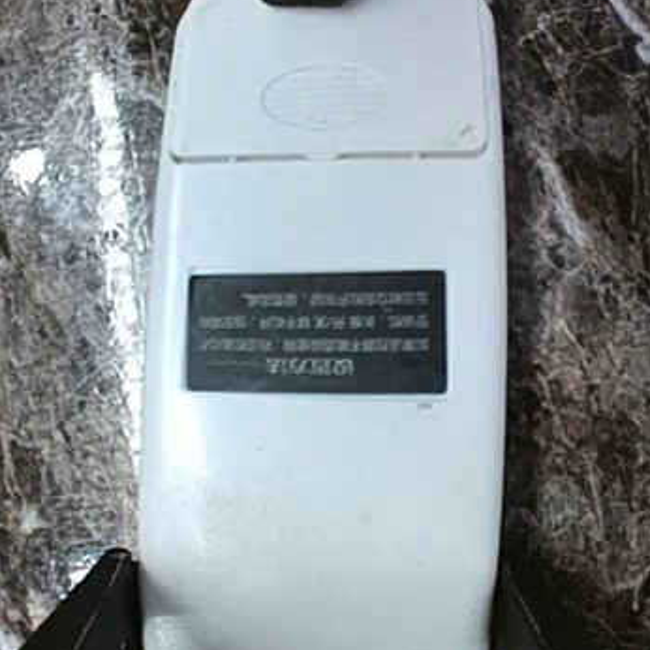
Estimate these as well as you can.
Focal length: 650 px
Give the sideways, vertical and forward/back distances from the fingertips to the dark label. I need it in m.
left: 0.006, then up: 0.039, then forward: 0.015
